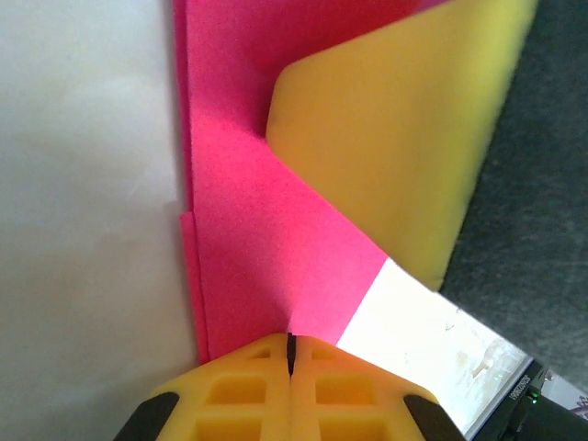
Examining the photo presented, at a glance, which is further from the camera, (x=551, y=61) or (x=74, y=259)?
(x=74, y=259)

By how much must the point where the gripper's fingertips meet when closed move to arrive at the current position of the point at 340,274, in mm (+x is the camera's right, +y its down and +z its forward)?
(13, -21, 4)

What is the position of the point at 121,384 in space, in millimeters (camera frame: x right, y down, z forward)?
(-31, 30, 67)

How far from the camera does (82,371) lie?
0.061 metres

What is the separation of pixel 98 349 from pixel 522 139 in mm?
69

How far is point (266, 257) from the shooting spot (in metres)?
0.078

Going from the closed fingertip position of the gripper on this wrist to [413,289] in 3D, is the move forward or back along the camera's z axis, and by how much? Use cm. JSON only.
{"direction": "forward", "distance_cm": 4.2}

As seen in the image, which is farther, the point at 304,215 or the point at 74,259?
the point at 304,215

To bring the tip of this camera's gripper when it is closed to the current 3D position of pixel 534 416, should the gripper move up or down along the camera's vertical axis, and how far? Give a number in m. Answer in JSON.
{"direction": "down", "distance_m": 0.149}

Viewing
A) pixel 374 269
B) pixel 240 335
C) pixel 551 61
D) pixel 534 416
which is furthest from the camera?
pixel 534 416

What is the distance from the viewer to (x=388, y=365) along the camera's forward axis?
0.142 metres

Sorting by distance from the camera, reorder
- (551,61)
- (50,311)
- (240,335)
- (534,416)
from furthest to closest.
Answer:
(534,416)
(240,335)
(50,311)
(551,61)

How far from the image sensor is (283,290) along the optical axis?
0.277 feet

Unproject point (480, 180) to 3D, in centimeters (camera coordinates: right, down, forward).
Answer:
(2.1, -0.5, 3.9)

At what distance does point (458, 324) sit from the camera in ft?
0.601

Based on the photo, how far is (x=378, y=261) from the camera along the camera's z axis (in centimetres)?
10.9

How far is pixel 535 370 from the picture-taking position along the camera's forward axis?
0.378 meters

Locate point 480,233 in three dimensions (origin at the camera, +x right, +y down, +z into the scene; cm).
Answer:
(2.1, 0.1, 4.0)

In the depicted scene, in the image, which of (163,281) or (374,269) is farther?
(374,269)

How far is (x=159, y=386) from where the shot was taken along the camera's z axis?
7.2 centimetres

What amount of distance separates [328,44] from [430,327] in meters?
0.132

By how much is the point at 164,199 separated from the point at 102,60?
0.023 meters

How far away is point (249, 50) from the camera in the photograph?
0.060 meters

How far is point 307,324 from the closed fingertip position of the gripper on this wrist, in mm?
9

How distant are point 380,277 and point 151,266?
7.6 centimetres

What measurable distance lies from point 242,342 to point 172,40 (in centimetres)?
6.1
